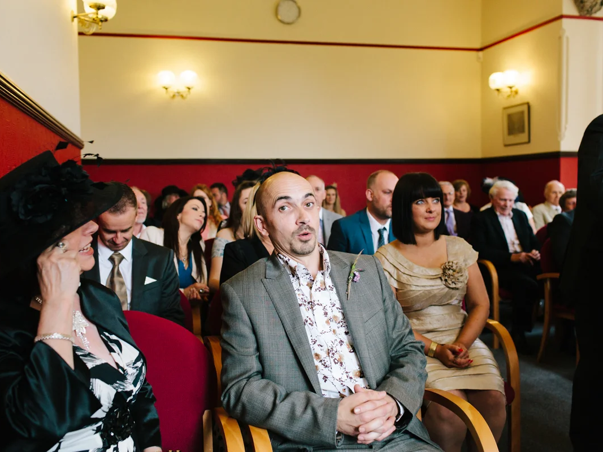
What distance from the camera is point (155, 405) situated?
1.80 meters

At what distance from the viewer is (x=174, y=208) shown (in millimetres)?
3909

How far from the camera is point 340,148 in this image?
9.04 m

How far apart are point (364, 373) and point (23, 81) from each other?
187 centimetres

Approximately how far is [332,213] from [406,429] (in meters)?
2.82

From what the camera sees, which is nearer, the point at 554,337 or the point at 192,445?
the point at 192,445

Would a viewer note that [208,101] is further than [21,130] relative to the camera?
Yes

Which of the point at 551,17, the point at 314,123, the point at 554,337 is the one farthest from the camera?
the point at 314,123

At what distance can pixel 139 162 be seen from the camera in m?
8.43

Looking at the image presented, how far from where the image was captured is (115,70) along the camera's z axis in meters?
8.29

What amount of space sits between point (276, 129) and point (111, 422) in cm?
761

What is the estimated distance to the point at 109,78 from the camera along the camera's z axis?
27.2 feet

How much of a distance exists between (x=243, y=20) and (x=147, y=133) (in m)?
2.32

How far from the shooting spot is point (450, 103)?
365 inches

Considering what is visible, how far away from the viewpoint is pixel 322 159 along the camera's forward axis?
29.5 ft

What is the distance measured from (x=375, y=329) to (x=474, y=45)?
28.0 feet

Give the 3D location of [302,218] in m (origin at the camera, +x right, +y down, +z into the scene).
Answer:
(0.00, -0.03, 1.90)

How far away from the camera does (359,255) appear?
2.02 meters

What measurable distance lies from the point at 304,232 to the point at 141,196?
2.45m

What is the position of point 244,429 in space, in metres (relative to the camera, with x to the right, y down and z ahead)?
(-0.19, 0.67, 1.80)

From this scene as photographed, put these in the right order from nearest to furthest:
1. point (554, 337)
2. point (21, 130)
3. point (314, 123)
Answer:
point (21, 130)
point (554, 337)
point (314, 123)

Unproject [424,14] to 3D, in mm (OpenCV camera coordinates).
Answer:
(2046, -3514, 9053)
